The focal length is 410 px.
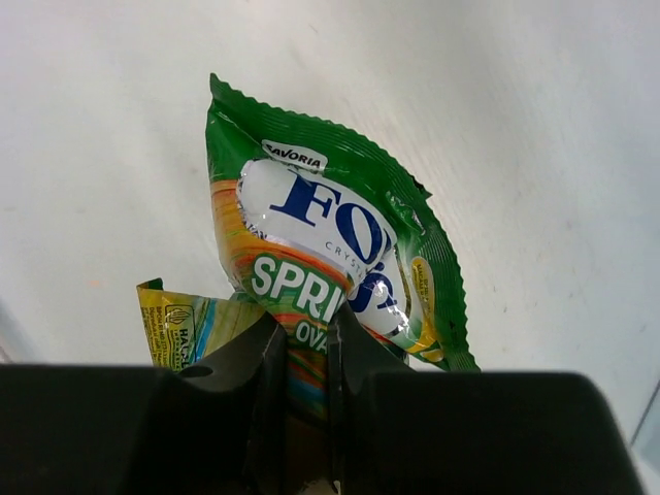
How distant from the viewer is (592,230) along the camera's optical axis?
0.215m

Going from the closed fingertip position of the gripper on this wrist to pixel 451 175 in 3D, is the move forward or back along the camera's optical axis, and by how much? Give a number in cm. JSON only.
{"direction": "forward", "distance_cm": 6.0}

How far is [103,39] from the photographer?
0.646 ft

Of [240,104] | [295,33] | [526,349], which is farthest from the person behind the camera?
[526,349]

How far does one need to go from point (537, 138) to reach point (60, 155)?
9.73 inches

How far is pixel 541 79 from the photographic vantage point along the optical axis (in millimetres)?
201

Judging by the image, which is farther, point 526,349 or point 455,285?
point 526,349

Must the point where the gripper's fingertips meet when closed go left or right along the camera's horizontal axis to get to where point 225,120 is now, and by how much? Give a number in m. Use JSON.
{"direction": "left", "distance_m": 0.026}

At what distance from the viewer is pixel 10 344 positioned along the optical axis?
228mm

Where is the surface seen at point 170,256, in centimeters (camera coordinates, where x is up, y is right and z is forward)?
(-0.1, -8.6, 21.7)

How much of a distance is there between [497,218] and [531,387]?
19.7 centimetres

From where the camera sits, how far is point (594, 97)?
0.665 feet

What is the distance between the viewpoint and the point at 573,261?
21.8cm

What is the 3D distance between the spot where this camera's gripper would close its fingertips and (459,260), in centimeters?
10.4

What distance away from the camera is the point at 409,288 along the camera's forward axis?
0.134 metres

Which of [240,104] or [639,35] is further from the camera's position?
[639,35]

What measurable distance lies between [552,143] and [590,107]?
2.5cm

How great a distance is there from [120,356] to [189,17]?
0.184 meters

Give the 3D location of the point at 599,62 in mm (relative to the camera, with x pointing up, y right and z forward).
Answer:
(96, 135, 200)

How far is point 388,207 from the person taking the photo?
131mm

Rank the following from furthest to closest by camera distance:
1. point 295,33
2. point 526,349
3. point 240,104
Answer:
point 526,349, point 295,33, point 240,104

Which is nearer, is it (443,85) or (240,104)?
(240,104)

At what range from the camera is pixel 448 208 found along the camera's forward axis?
213 millimetres

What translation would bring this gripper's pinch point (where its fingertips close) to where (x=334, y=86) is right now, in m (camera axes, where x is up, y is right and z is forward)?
(0.100, 0.008, 0.052)

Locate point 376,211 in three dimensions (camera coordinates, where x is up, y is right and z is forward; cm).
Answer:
(1.3, 1.5, 12.8)

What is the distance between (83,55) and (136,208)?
0.079m

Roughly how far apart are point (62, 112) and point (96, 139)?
0.021 m
